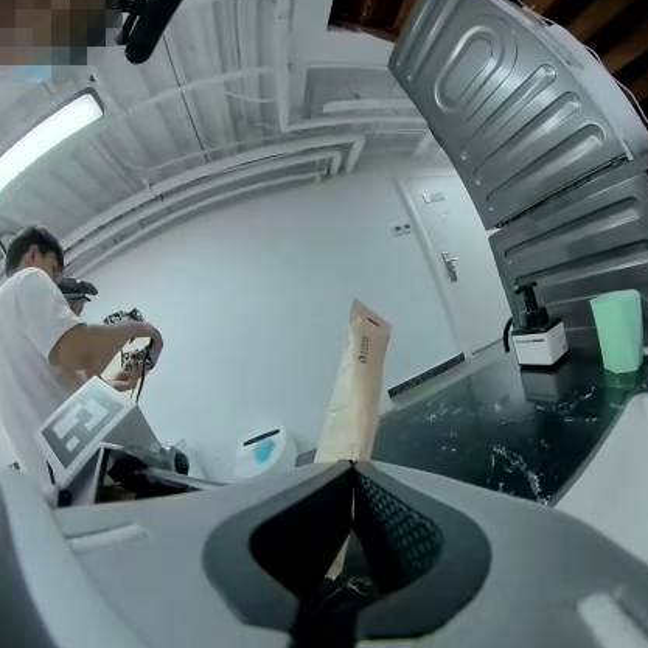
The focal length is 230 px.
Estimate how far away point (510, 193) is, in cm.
52.2
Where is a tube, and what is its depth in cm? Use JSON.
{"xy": [350, 383], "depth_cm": 16.0}
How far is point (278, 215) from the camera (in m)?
1.886
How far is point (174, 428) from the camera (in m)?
1.660
